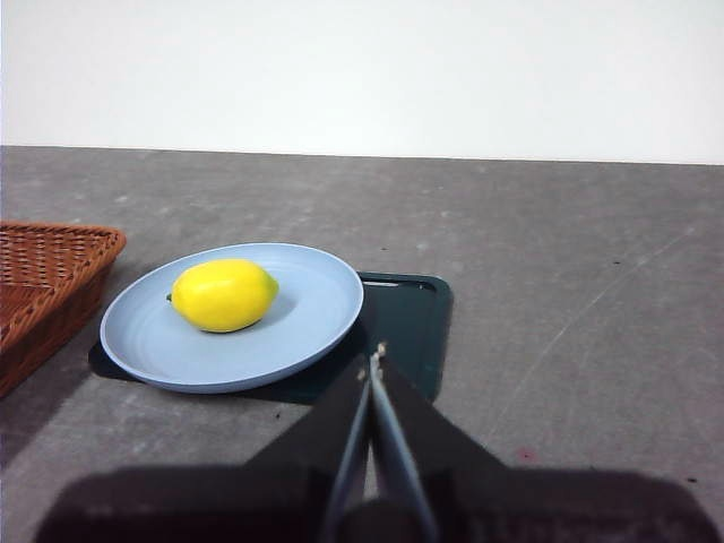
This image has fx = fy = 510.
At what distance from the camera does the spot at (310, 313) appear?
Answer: The camera sees the spot at (310, 313) at a depth of 16.6 in.
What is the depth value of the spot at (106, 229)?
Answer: The spot at (106, 229) lies at roughly 17.8 in from the camera.
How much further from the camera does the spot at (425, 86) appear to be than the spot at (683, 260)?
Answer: The depth of the spot at (425, 86) exceeds that of the spot at (683, 260) by 9.7 in.
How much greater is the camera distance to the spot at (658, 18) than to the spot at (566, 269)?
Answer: How much farther the spot at (658, 18) is than the spot at (566, 269) from the camera: 6.1 in.
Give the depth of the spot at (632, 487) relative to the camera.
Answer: The spot at (632, 487) sits 2.2 in from the camera.
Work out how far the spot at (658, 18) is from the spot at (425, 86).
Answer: The Euclidean distance from the spot at (658, 18) to the spot at (425, 86) measures 11.9 in.
